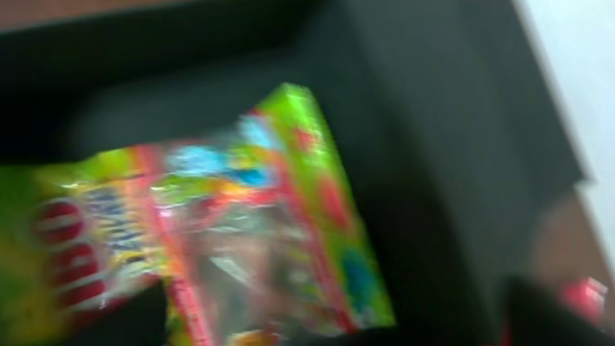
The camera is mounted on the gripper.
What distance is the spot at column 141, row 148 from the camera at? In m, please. Close to 0.20 metres.
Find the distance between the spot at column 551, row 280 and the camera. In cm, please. Somewhere near 31 centimetres.
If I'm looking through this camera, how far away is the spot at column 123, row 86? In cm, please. That's 21 centimetres.
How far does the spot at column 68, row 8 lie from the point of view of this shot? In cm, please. 21 centimetres, roughly.
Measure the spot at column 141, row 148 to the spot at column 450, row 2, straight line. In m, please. About 0.26 metres apart.
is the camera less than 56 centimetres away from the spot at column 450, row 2 yes
